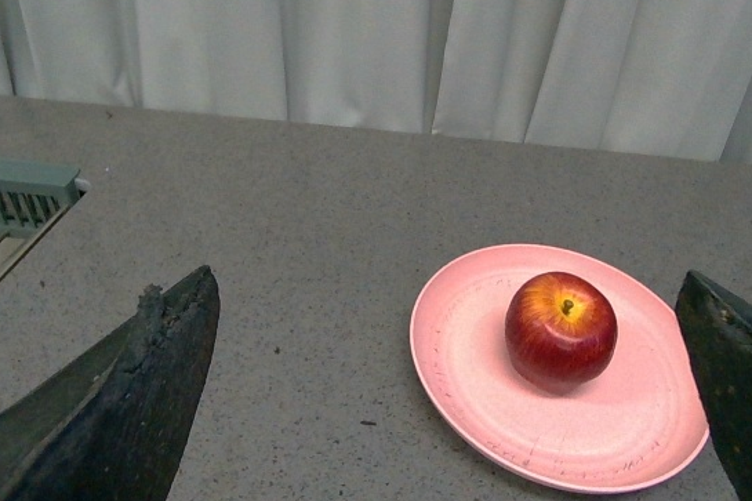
Q: Give the straight-line distance between the plate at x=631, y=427 and the tool tip. Use inches.
A: 14.4
Q: How much higher or lower than the tool line is the apple, as seen by the wrist camera, in inches?
A: down by 8.2
Q: How much farther forward along the approach axis is the apple than the fingertips, in inches?
A: 8.0
Q: What lateral offset do the fingertips have to make up to be aligned with the apple, in inches?
A: right by 4.2
